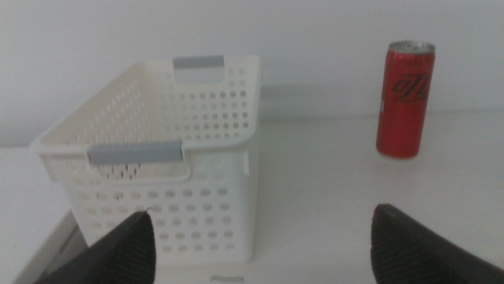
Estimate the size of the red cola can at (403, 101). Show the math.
Actual span ≈ 15.4 cm
Edge pixels: (396, 157), (412, 41)
Span in the image = √((412 − 396)² + (157 − 41)²) = 117 px
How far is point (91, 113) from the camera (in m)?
0.371
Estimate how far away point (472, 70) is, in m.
0.589
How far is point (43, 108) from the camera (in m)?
0.651
